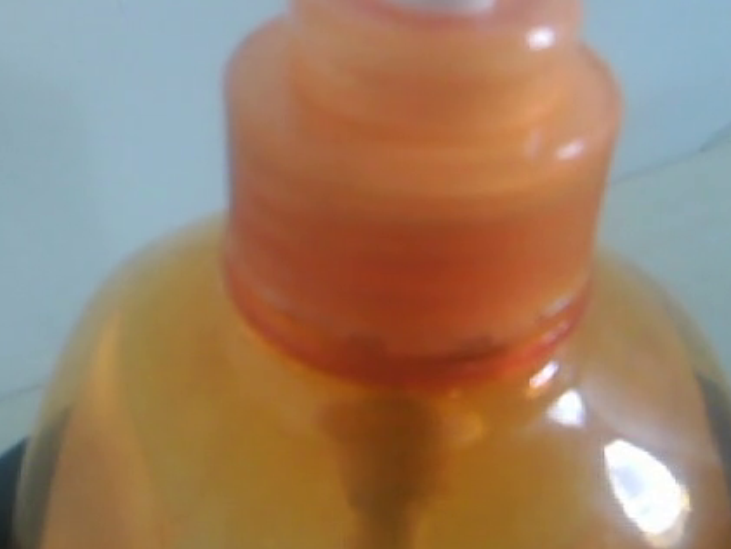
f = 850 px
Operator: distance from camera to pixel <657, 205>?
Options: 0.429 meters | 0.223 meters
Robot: 0.429 meters
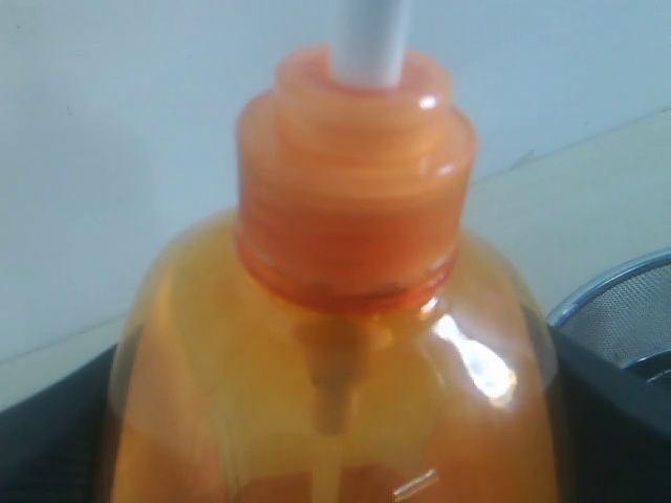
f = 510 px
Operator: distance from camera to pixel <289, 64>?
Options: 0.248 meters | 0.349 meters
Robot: 0.349 meters
